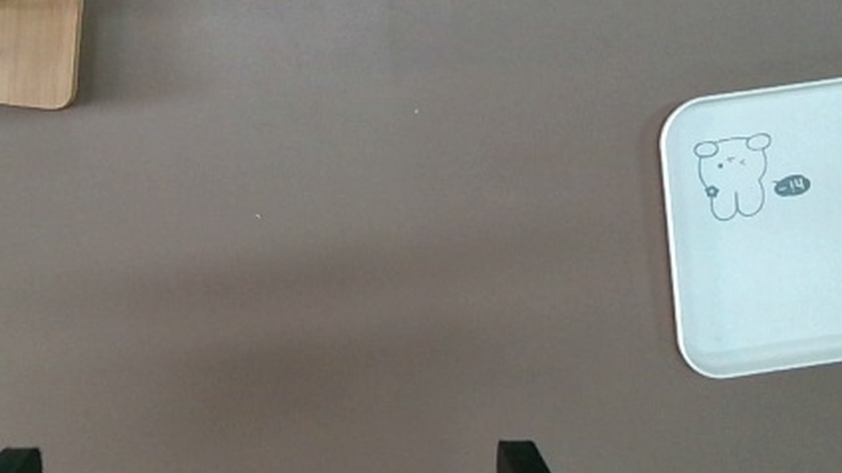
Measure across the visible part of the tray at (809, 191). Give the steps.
True size ≈ 21.6 cm
Edge pixels: (799, 86), (837, 359)
Size in the image = sqrt((837 - 799)^2 + (359 - 86)^2) = 276 px
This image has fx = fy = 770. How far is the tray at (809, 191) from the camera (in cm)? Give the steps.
Depth = focal length * true size / size in the image = 770 * 21.6 / 276 = 60.3 cm
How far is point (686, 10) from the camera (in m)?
0.572
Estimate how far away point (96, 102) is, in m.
0.568
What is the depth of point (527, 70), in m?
0.573
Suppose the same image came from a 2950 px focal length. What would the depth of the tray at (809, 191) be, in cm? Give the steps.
Depth = focal length * true size / size in the image = 2950 * 21.6 / 276 = 230.9 cm
